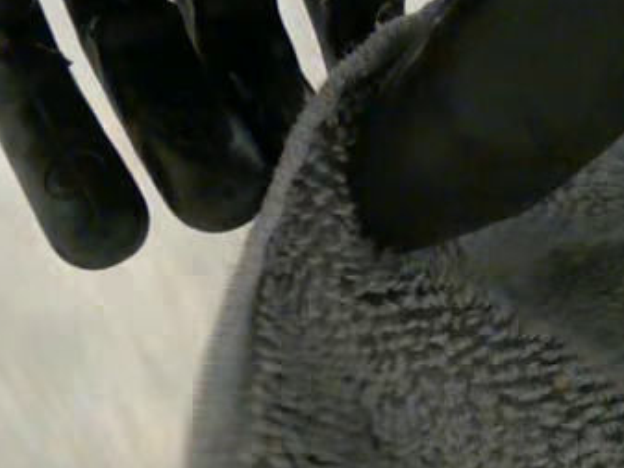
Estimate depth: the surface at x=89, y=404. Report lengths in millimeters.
487
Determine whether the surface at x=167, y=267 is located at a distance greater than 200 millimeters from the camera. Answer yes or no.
yes
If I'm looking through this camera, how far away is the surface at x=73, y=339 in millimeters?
501
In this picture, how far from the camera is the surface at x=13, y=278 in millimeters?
509
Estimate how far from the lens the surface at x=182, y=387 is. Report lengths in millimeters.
502
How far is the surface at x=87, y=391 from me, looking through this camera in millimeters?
490
